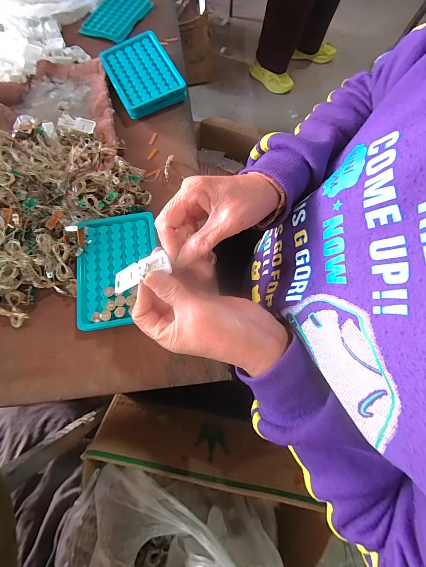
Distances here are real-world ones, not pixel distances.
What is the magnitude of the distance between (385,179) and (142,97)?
1.184ft

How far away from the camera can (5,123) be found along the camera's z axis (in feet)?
1.00

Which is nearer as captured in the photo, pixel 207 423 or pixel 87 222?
pixel 87 222

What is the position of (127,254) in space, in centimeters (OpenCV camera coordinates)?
(-10.5, -3.8, 31.3)

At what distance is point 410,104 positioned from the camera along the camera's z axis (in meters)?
0.18

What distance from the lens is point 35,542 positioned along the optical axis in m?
0.60

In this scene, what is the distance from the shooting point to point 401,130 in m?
0.18

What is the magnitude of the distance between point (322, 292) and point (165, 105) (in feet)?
1.18

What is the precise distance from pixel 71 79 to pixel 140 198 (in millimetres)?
263

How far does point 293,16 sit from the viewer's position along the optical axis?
1161 mm

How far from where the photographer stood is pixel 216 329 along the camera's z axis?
213 mm

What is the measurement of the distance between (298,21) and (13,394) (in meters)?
1.81

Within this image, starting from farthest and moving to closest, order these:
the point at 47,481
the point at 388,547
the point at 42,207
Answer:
1. the point at 47,481
2. the point at 42,207
3. the point at 388,547

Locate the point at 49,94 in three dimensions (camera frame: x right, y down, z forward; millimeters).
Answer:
(-260, -301, 360)

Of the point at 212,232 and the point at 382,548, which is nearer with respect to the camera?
the point at 212,232

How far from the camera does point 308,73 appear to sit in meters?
1.35

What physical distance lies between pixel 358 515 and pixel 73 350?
297 millimetres

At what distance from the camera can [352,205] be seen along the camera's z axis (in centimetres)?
19.9

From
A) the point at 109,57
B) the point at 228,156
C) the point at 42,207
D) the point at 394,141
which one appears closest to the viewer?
the point at 394,141

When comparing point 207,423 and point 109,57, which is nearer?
point 109,57

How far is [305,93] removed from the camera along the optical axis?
4.292 ft

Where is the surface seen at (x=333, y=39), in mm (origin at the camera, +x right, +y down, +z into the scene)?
(659, -1361, 1354)

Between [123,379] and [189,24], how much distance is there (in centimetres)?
135.0
